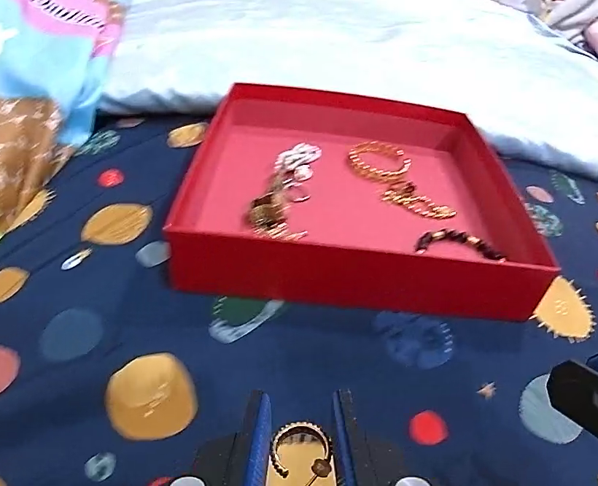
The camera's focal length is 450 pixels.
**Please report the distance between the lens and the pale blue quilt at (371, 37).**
0.656 m.

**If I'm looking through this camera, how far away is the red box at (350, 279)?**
0.257 m.

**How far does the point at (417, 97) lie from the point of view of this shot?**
0.480 m.

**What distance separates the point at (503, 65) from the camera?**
0.695 m.

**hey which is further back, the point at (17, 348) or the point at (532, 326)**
The point at (532, 326).

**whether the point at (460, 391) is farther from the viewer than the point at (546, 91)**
No.

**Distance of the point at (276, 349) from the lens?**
0.244 m.

